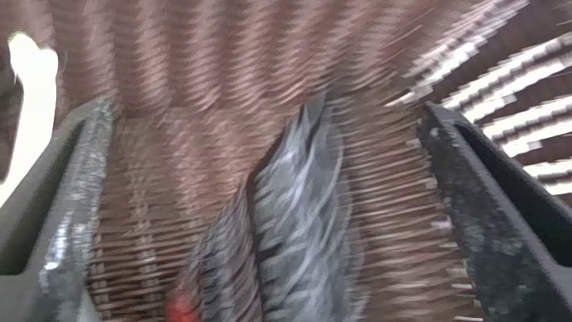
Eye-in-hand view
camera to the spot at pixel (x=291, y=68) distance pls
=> Approximately 9.4 inches
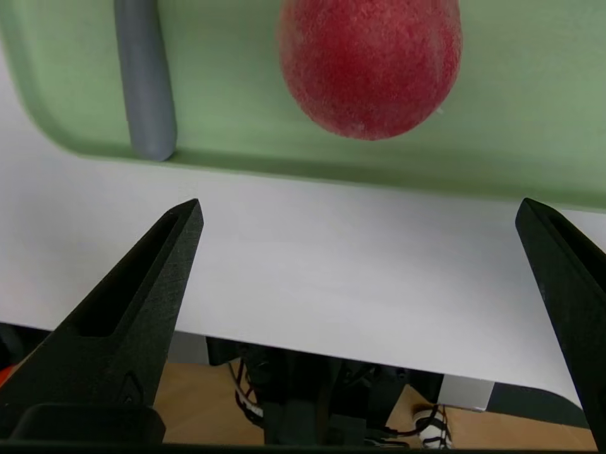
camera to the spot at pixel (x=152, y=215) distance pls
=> Approximately 10.7 inches
